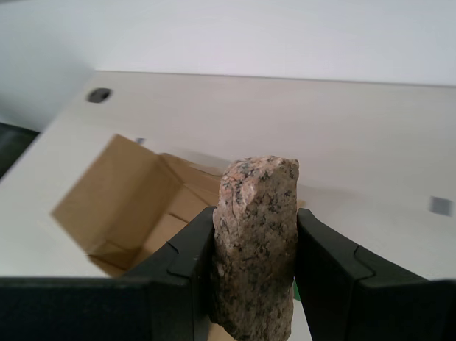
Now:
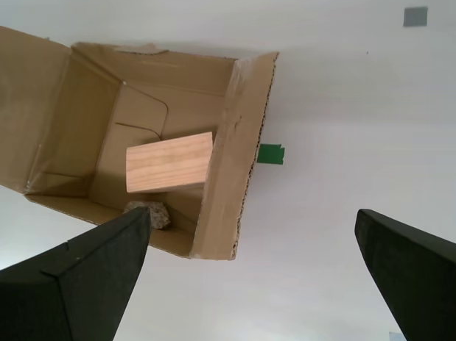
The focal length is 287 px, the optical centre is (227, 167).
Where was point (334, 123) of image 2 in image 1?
hidden
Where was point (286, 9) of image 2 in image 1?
[322, 160]
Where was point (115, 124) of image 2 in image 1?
[168, 214]
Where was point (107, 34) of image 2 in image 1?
[183, 144]
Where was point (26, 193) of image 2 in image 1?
[89, 254]
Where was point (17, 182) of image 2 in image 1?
[86, 244]
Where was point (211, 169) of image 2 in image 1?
hidden
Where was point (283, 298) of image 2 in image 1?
out of view
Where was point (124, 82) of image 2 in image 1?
[185, 184]
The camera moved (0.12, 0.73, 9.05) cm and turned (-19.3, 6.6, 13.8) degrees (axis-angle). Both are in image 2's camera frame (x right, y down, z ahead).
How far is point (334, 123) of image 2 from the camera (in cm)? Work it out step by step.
Match in image 1: hidden, so can't triangulate
Depth by eye ≈ 35.6 cm
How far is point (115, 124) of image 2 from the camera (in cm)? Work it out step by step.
Match in image 1: (168, 214)
Lens distortion: small
Without the rotation = (168, 214) rotated by (19.3, -6.6, -13.8) degrees = (135, 134)
Disparity in x = 135 - 115 = 20 px
Pixels from centre = 135 - 227 = -92 px
Depth = (focal length * move right - pixels from centre * move ahead) / disparity = (287 * 0.12 - (-92) * 9.05) / 20 = (34.44 - (-832.6)) / 20 = 867.04 / 20 = 43.4 cm
